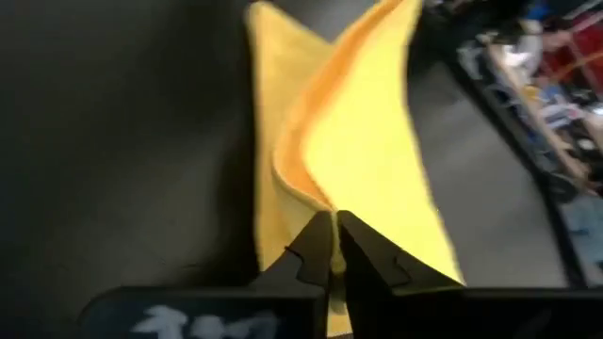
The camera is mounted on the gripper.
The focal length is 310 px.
distant one of the spot at 189,49, the spot at 308,21 - The spot at 308,21.
the spot at 66,266 depth from viewpoint - 8.7 centimeters.
range to the spot at 175,104 - 13.2 centimeters.
depth margin the spot at 356,114 over the spot at 376,250 - 10.3 centimeters.
the spot at 307,316 camera range - 3.6 centimeters.
